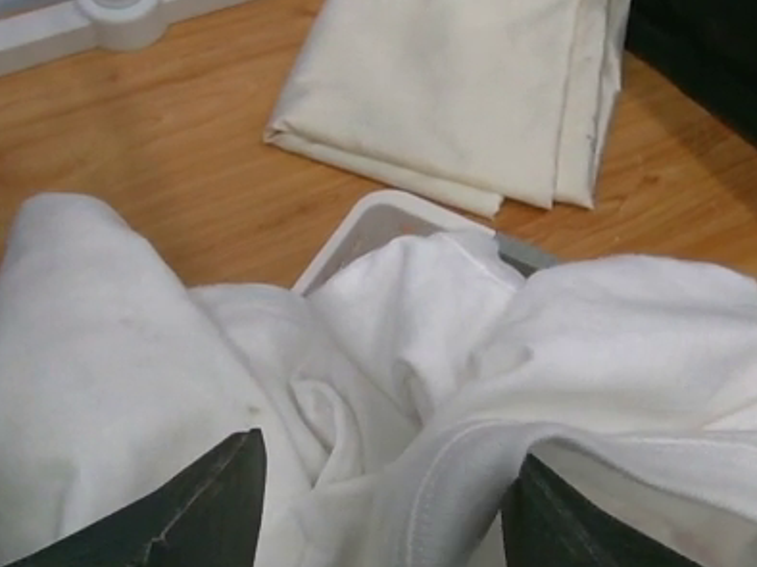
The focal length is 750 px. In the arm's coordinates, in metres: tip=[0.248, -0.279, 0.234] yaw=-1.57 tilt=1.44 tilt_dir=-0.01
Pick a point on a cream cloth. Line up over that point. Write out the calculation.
Cream cloth: at (456, 77)
Where the gripper would land: (377, 494)
Offset right in the image ≈ 0.051 m
Offset up in the image ≈ 0.372 m
Image right, in the arm's axes = (cos(yaw), sin(yaw)) = (cos(-1.57), sin(-1.57)) = (0.001, -1.000)
Image up, in the arm's axes = (-sin(yaw), cos(yaw)) = (1.000, 0.001)
Move = offset right × image right + offset up × image up = 0.051 × (0.001, -1.000) + 0.372 × (1.000, 0.001) = (0.372, -0.051) m
New position = tip + move = (0.248, -0.279) + (0.372, -0.051) = (0.620, -0.330) m
Distance to move = √(0.372² + (-0.051)²) = 0.375 m
Lined up before the move (within 0.02 m)? 0.375 ≥ 0.02, so no
